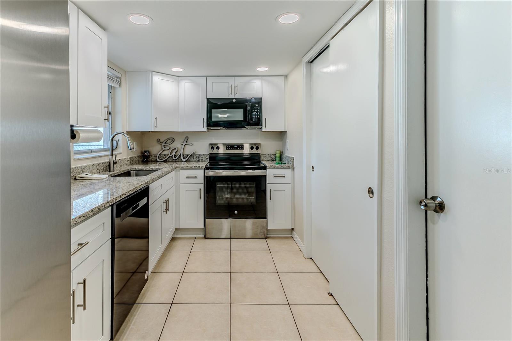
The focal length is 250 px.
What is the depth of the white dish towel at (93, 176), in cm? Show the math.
Edges: (76, 176), (108, 176)
Physical size: about 27.8 cm
Size in pixels = 108 - 76 = 32 px
Distance = focal length * physical size / size in pixels = 250 * 27.8 / 32 = 217.2 cm
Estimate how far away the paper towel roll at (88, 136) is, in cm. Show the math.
Edges: (70, 135), (103, 134)
Physical size: about 19.9 cm
Size in pixels = sqrt((103 - 70)^2 + (135 - 134)^2) = 33 px
Distance = focal length * physical size / size in pixels = 250 * 19.9 / 33 = 150.8 cm
